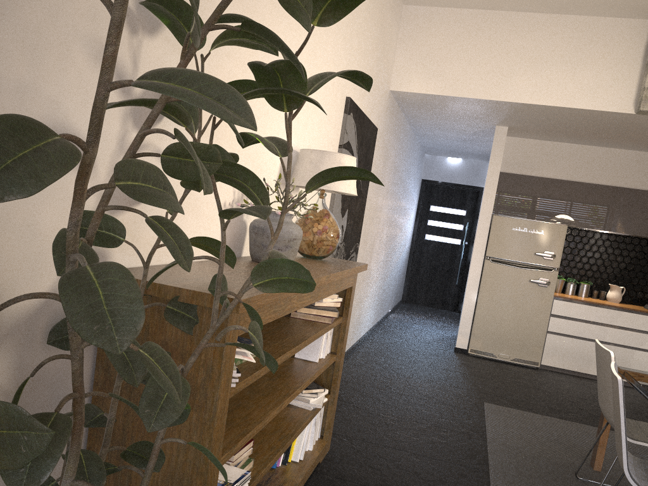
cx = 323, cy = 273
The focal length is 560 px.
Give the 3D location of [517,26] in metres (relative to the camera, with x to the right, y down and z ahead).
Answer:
(1.82, -2.31, 5.24)

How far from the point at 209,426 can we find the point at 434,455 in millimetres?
2385

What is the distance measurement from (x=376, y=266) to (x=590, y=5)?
133 inches

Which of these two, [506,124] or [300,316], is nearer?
[300,316]

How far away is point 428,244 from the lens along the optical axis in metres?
10.3

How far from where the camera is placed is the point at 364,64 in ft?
14.3

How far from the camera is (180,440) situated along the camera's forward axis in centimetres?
122

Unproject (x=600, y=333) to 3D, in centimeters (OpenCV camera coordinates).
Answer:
(317, 68, 642)

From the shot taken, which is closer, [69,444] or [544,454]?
[69,444]

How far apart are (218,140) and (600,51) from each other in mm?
4362

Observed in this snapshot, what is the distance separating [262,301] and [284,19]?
1628mm

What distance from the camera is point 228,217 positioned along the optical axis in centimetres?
123

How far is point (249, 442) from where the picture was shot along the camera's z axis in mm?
2255

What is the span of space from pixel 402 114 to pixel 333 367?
13.6ft

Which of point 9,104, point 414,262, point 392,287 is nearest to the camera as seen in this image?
point 9,104

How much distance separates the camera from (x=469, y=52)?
5.37 m

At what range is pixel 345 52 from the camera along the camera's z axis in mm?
3791

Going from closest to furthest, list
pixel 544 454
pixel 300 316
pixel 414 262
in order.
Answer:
1. pixel 300 316
2. pixel 544 454
3. pixel 414 262

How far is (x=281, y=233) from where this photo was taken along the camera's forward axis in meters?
2.43

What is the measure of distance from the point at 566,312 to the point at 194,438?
230 inches

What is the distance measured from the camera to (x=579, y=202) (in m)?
6.61

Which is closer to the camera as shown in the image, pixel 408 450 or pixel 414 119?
pixel 408 450

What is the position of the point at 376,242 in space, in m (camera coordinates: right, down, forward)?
(0.61, -0.36, 6.47)
